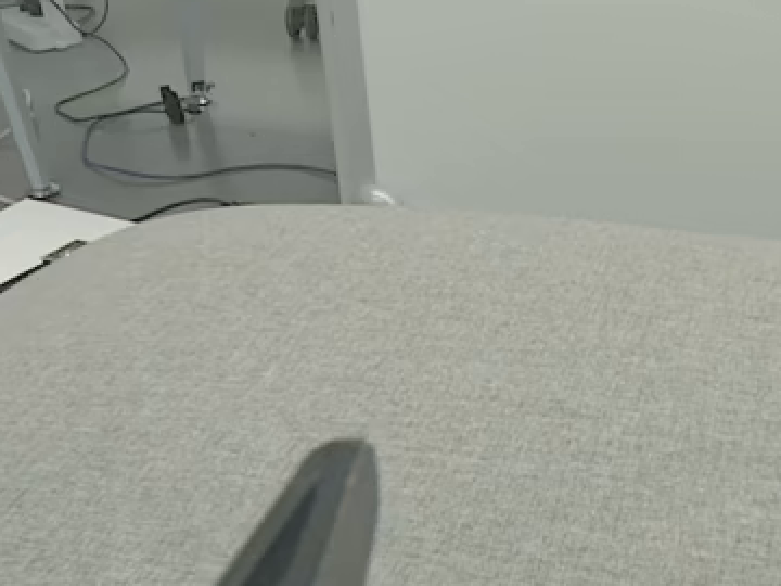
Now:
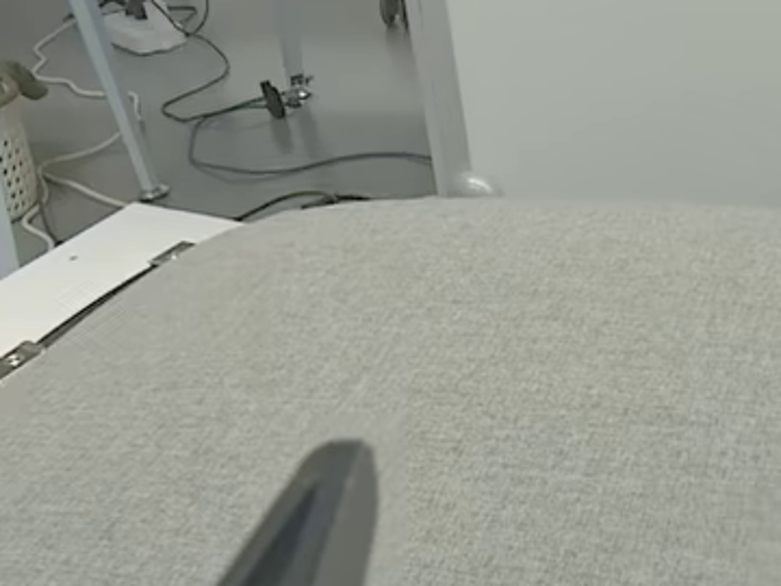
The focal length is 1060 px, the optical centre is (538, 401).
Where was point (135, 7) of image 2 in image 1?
[30, 3]
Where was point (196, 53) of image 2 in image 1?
[93, 53]
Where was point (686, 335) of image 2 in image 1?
[578, 337]
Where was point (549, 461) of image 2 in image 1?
[449, 444]
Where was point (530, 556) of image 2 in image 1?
[429, 528]
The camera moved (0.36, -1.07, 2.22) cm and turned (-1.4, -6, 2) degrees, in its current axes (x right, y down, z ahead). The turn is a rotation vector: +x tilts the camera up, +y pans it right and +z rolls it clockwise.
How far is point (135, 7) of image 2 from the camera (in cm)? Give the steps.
Match in image 1: (30, 3)
Lens distortion: small
Without the rotation = (30, 3) rotated by (1.4, 6, -2) degrees = (143, 7)
Parallax in x = 143 - 135 = 8 px, too small to triangulate
Depth ≈ 188.1 cm
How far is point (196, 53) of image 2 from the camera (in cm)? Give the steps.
Match in image 1: (93, 53)
Lens distortion: small
Without the rotation = (93, 53) rotated by (1.4, 6, -2) degrees = (204, 51)
Parallax in x = 204 - 196 = 8 px, too small to triangulate
Depth ≈ 178.9 cm
